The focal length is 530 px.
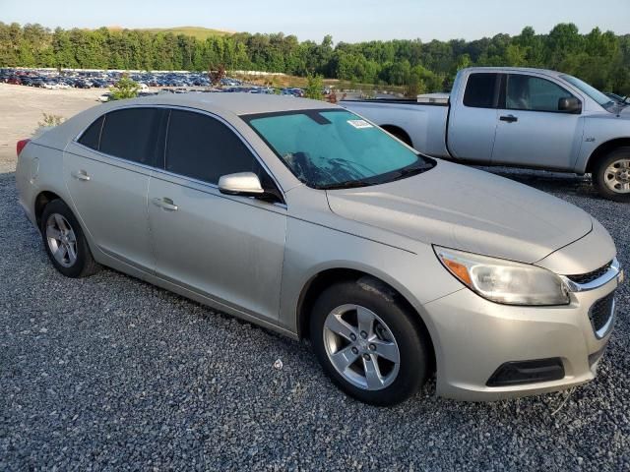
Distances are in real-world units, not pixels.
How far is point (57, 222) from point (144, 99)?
51.7 inches

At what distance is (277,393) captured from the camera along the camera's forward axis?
2961mm

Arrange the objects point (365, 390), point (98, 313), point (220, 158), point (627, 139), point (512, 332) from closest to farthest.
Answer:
point (512, 332) → point (365, 390) → point (220, 158) → point (98, 313) → point (627, 139)

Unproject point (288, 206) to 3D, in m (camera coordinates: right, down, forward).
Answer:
(-0.15, -0.16, 2.93)

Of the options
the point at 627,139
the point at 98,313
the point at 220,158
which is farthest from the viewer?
the point at 627,139

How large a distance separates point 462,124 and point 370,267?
5.90 metres

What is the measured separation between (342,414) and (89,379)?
59.2 inches

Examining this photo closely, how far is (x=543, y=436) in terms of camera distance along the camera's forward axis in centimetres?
260

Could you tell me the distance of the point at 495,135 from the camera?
763cm

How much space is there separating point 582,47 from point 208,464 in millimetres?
90370

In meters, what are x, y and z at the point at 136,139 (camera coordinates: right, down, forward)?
(-1.30, -0.71, 3.85)

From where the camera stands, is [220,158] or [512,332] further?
[220,158]

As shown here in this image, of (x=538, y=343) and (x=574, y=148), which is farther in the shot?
(x=574, y=148)

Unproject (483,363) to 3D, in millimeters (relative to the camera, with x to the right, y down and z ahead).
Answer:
(776, 586, 2422)

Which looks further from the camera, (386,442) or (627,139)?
(627,139)

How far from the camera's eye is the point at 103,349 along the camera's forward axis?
3.43 m

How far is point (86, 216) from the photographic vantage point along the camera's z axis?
13.4 ft

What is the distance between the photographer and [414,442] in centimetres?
256

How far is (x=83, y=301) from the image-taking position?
4.13m

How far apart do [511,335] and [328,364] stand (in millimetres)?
1030

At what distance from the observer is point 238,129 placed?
129 inches

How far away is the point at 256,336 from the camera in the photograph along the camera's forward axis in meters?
3.60

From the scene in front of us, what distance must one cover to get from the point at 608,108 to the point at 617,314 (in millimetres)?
4500
